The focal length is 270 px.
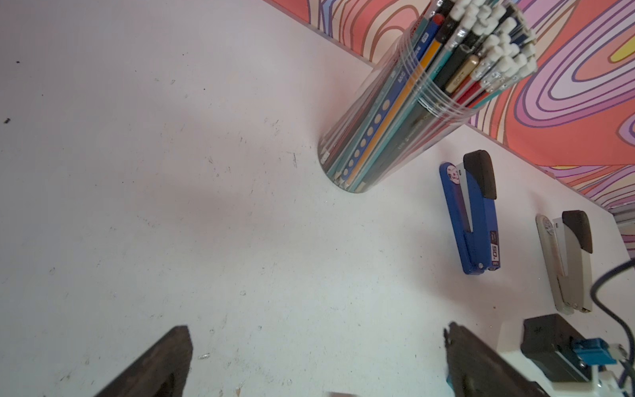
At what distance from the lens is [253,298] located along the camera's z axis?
221 mm

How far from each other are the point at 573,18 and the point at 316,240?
448 millimetres

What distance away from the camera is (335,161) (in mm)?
279

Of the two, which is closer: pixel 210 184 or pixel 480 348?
pixel 480 348

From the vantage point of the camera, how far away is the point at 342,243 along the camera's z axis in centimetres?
27.6

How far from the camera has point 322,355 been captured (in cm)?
23.0

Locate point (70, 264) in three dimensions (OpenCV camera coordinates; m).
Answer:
(-0.165, 0.041, 0.178)

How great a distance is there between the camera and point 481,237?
13.03 inches

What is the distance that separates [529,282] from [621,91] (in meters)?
0.331

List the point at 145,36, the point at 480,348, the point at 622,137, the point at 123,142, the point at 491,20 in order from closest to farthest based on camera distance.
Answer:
the point at 480,348 < the point at 491,20 < the point at 123,142 < the point at 145,36 < the point at 622,137

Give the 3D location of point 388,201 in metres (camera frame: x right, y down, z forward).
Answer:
(0.087, 0.003, 0.327)

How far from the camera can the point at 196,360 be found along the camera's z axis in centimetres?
19.1

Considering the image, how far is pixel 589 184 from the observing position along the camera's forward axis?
60.3 cm

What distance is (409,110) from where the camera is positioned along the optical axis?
0.663 feet

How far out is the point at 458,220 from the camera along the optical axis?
1.177 feet

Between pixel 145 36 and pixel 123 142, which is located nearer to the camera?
pixel 123 142

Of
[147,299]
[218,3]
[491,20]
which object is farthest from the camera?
[218,3]

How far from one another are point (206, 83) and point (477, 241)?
358 millimetres

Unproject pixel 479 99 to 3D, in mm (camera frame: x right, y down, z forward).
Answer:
(111, -63, 182)

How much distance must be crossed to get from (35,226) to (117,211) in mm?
45

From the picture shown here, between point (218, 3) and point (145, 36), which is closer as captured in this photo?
point (145, 36)

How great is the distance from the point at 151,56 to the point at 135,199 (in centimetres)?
13.9

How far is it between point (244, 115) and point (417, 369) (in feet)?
0.971
